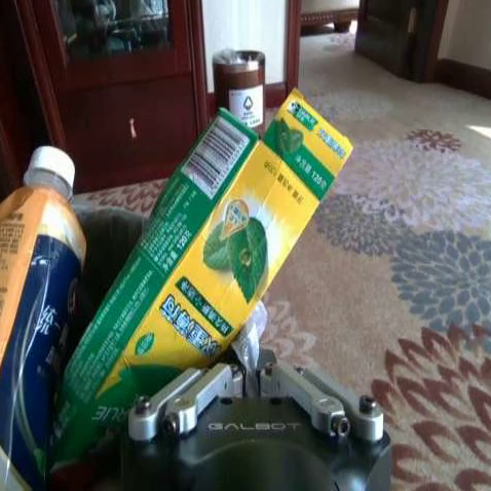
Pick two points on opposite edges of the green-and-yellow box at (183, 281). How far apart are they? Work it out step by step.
True span: about 6.2 cm
Endpoints: (134, 251), (244, 320)
Span in the image = sqrt((244 - 134)^2 + (320 - 251)^2) = 130 px
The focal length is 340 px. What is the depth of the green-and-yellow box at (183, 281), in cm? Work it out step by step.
Distance = focal length * true span / span in the image = 340 * 6.2 / 130 = 16.2 cm
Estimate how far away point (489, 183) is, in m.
1.094
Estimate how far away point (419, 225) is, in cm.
95.6
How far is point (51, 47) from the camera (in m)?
1.041
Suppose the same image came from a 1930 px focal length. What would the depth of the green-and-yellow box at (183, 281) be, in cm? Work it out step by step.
Distance = focal length * true span / span in the image = 1930 * 6.2 / 130 = 92.0 cm
